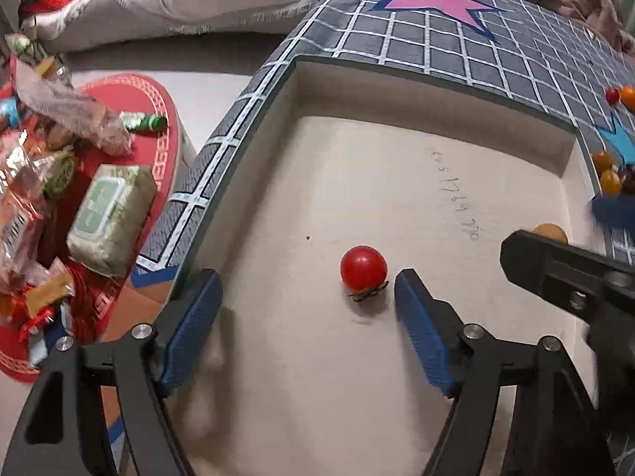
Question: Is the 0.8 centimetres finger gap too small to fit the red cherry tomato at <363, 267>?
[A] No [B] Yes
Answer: B

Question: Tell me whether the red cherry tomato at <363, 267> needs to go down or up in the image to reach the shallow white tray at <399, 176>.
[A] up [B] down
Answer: A

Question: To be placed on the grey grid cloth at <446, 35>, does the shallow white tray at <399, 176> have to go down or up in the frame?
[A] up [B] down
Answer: A

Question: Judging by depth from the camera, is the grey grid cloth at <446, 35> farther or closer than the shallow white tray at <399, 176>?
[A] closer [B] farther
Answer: B

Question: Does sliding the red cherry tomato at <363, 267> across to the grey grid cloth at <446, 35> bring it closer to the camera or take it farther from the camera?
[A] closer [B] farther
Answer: B

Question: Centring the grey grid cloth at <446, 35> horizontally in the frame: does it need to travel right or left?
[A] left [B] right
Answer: A

